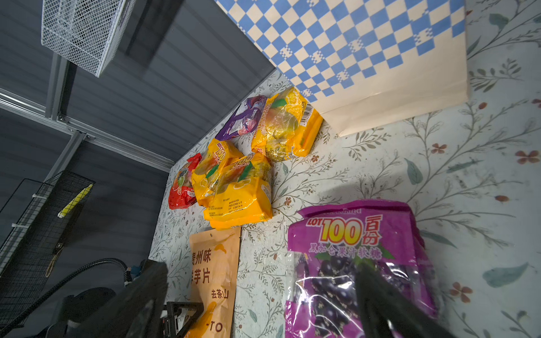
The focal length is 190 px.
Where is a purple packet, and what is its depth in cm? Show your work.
Location: (243, 121)
Edges: (229, 139), (263, 95)
Size in pixels = sqrt((263 - 229)^2 + (139 - 95)^2) = 56 px
Physical size: about 14.0 cm
Distance = focal length * physical size / size in pixels = 190 * 14.0 / 56 = 47.5 cm
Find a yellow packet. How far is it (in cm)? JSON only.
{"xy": [290, 122], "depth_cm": 37.8}
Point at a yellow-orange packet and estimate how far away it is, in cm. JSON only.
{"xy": [215, 245], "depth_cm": 44.0}
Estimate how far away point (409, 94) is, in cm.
22.0
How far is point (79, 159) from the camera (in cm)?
75.0
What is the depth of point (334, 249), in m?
0.202
